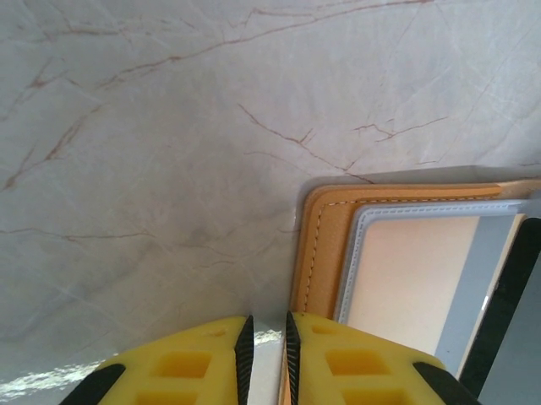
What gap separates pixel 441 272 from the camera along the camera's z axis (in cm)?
10.1

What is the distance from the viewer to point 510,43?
0.08 metres

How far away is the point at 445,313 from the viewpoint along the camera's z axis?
111mm

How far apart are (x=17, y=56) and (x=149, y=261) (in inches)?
1.73

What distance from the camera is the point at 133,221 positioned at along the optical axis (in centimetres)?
6.9

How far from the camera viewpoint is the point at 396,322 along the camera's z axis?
10.6 cm

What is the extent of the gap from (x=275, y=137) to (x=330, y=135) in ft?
0.04

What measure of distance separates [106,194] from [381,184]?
65 mm

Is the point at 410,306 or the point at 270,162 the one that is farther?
the point at 410,306

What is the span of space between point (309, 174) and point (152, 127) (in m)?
0.04

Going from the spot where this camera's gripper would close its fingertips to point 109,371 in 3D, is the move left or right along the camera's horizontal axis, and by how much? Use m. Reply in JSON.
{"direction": "left", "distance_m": 0.029}

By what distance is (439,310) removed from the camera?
10.9 centimetres

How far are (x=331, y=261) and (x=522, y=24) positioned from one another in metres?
0.07

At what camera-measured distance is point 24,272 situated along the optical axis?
0.07 metres

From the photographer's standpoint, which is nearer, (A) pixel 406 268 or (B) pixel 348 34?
(B) pixel 348 34

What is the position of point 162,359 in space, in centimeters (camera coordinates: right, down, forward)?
(-2.1, 3.1, 6.7)

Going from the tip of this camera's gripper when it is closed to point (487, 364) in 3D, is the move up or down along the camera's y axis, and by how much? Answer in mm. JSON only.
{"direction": "down", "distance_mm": 28}

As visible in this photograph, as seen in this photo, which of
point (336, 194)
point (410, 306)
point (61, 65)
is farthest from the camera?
point (410, 306)

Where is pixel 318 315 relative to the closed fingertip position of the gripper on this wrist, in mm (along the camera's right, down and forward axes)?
(14, -4, 0)

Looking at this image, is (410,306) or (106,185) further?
(410,306)

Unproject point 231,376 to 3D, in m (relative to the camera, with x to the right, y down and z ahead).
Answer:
(-0.006, 0.032, 0.060)

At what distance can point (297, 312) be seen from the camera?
0.282 ft

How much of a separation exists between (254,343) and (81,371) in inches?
1.71

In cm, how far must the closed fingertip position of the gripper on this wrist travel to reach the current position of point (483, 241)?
7.0

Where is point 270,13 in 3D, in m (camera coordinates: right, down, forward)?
(0.001, -0.036, 0.061)

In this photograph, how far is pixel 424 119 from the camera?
0.272 ft

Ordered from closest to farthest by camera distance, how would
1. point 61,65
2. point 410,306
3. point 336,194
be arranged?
point 61,65, point 336,194, point 410,306
